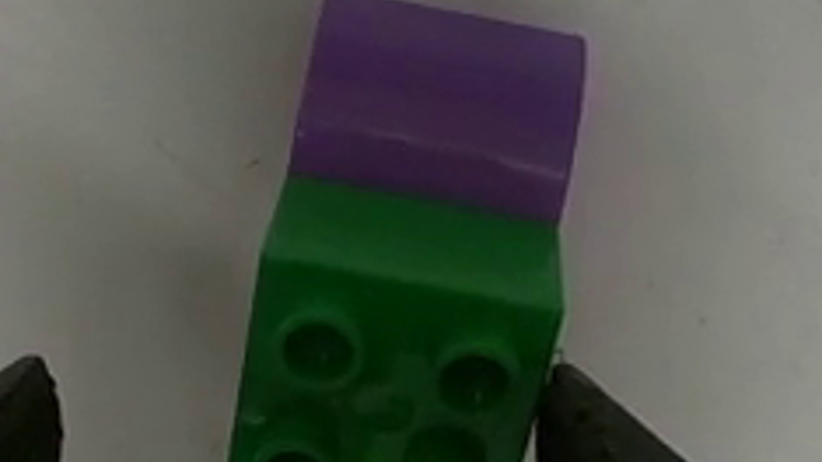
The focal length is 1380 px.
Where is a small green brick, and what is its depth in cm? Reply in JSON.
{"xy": [390, 383], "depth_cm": 14.2}
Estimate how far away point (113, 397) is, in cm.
19.6
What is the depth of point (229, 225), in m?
0.181
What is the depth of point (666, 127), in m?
0.169
